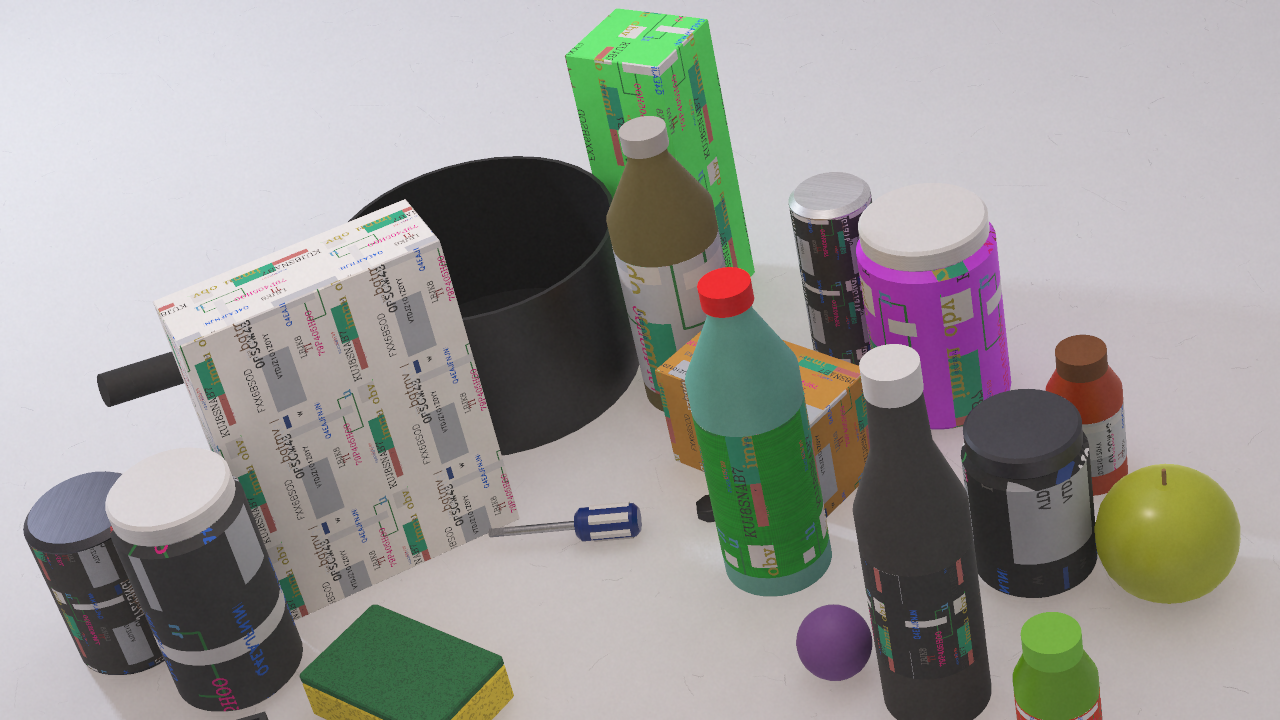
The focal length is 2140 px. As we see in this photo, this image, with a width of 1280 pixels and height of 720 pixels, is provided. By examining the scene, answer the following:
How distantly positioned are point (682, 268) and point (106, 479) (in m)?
0.38

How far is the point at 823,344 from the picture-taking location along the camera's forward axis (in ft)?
4.66

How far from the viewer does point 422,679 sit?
1224 millimetres

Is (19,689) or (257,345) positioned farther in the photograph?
(19,689)

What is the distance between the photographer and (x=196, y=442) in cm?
151.0

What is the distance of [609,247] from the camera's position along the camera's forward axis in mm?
1414

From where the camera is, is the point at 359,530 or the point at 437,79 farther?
the point at 437,79

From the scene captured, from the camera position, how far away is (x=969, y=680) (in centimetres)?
114.9

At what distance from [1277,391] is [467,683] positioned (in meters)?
0.54

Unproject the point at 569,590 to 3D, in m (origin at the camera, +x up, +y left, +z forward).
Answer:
(-0.142, 0.043, 1.312)

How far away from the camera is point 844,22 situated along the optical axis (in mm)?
1829

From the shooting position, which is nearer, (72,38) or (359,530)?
(359,530)

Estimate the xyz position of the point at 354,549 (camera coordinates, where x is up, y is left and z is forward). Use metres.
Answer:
(-0.118, 0.178, 1.329)

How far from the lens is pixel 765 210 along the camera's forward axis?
1.61 m

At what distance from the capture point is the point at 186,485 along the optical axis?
3.998ft

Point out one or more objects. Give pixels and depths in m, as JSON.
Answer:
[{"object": "can", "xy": [832, 261], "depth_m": 1.371}, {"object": "bottle", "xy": [660, 246], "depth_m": 1.349}]

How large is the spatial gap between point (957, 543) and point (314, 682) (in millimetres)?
391

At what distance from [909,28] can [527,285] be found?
1.446 feet
